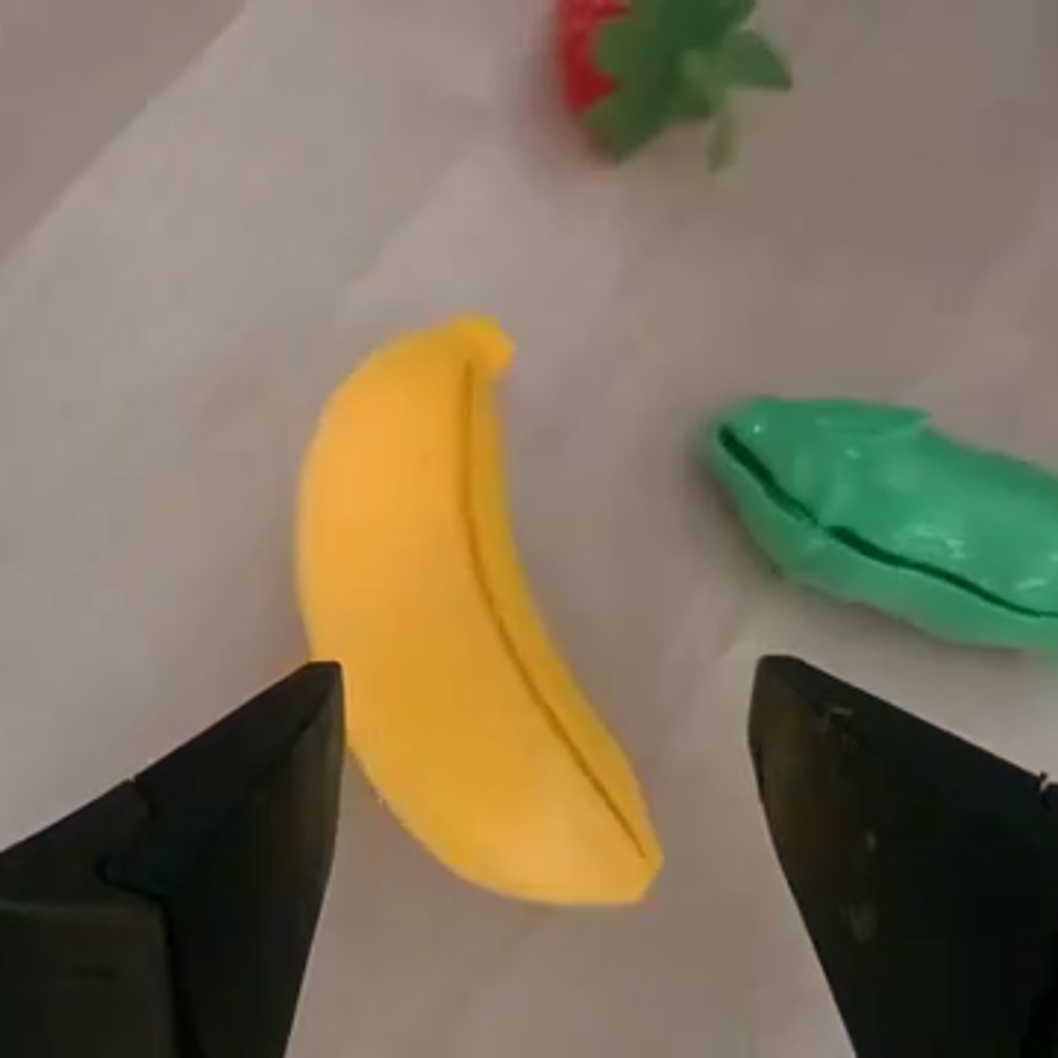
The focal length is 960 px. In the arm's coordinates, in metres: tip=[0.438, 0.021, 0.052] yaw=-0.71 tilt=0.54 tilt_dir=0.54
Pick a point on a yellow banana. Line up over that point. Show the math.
Yellow banana: pixel (459, 630)
Spot straight below the gripper: (490, 703)
Gap right in the picture ≈ -0.003 m
Gap up in the picture ≈ 0.010 m
Picture right, in the arm's axes = (cos(yaw), sin(yaw)) = (cos(-0.71), sin(-0.71)) = (0.758, -0.652)
Picture up, in the arm's axes = (-sin(yaw), cos(yaw)) = (0.652, 0.758)
Move = gap right · picture right + gap up · picture up = -0.003 · (0.758, -0.652) + 0.010 · (0.652, 0.758) = (0.004, 0.010) m
Target = tip + move = (0.438, 0.021) + (0.004, 0.010) = (0.442, 0.031) m
Distance to move = √(0.004² + 0.010²) = 0.011 m
Lined up already (within 0.02 m)? 0.011 < 0.02, so yes
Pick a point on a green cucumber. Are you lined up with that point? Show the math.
Green cucumber: pixel (959, 530)
Spot straight below the gripper: (490, 703)
Gap right in the picture ≈ 0.077 m
Gap up in the picture ≈ 0.027 m
Picture right, in the arm's axes = (cos(yaw), sin(yaw)) = (cos(-0.71), sin(-0.71)) = (0.758, -0.652)
Picture up, in the arm's axes = (-sin(yaw), cos(yaw)) = (0.652, 0.758)
Move = gap right · picture right + gap up · picture up = 0.077 · (0.758, -0.652) + 0.027 · (0.652, 0.758) = (0.076, -0.030) m
Target = tip + move = (0.438, 0.021) + (0.076, -0.030) = (0.514, -0.009) m
Distance to move = √(0.076² + (-0.030)²) = 0.082 m
Lined up (within 0.02 m)? 0.082 ≥ 0.02, so no
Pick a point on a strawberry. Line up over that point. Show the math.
Strawberry: pixel (665, 57)
Spot straight below the gripper: (490, 703)
Gap right in the picture ≈ 0.032 m
Gap up in the picture ≈ 0.103 m
Picture right, in the arm's axes = (cos(yaw), sin(yaw)) = (cos(-0.71), sin(-0.71)) = (0.758, -0.652)
Picture up, in the arm's axes = (-sin(yaw), cos(yaw)) = (0.652, 0.758)
Move = gap right · picture right + gap up · picture up = 0.032 · (0.758, -0.652) + 0.103 · (0.652, 0.758) = (0.091, 0.057) m
Target = tip + move = (0.438, 0.021) + (0.091, 0.057) = (0.529, 0.078) m
Distance to move = √(0.091² + 0.057²) = 0.107 m
Lined up already (within 0.02 m)? 0.107 ≥ 0.02, so no
